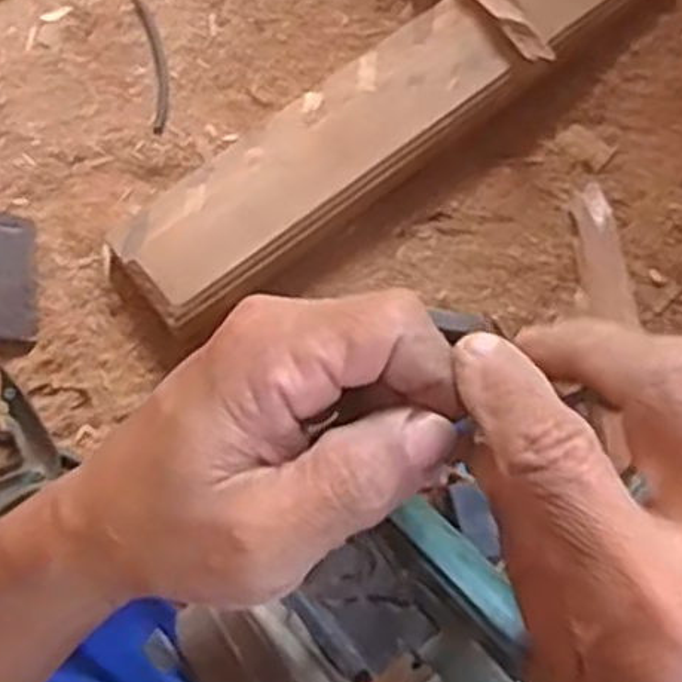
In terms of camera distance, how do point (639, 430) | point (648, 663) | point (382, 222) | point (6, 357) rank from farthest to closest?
point (382, 222) > point (6, 357) > point (639, 430) > point (648, 663)

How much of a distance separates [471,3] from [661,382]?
75.9 centimetres

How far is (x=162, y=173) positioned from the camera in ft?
2.956

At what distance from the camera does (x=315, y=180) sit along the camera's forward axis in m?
0.864

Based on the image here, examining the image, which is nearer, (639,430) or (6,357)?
(639,430)

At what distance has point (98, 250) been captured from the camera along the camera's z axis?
87.6 centimetres

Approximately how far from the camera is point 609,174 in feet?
3.094

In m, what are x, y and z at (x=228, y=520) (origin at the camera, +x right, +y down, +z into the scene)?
(-0.031, 0.047, 0.269)

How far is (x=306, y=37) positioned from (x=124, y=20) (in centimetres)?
18.9

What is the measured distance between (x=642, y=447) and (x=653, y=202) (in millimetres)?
734

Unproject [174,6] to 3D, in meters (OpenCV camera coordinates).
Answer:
(-0.171, -0.345, 0.961)

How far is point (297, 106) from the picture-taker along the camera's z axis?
896mm

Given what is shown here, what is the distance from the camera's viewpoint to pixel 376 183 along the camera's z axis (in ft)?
2.880

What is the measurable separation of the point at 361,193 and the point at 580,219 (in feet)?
0.663

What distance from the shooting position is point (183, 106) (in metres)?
0.927

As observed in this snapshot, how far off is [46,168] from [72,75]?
4.13 inches

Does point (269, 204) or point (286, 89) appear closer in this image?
point (269, 204)

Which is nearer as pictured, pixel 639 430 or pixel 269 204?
pixel 639 430

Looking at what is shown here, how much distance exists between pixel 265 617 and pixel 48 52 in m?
0.713

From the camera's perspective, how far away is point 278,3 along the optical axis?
0.970 meters

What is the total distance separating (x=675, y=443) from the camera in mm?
241

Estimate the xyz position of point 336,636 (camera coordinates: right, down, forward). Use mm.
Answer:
(-4, 138, 487)

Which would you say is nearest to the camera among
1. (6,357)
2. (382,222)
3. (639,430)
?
(639,430)
